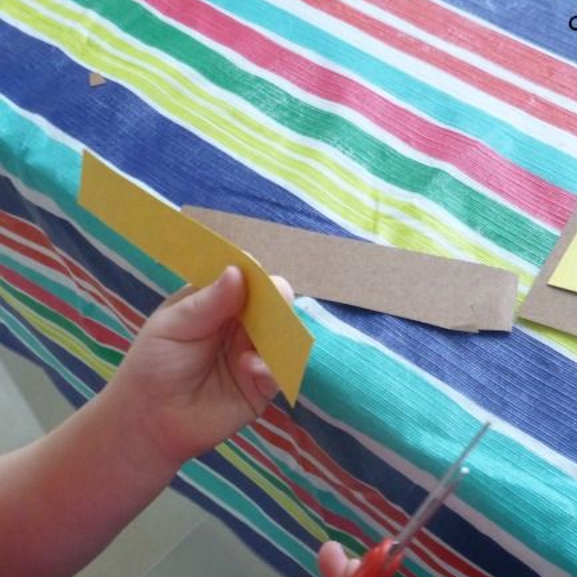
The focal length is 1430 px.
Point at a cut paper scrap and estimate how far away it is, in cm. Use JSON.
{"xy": [373, 273], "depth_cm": 53.3}
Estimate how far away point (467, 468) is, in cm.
48.6
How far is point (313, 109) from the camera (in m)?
0.580
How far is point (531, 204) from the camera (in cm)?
54.4
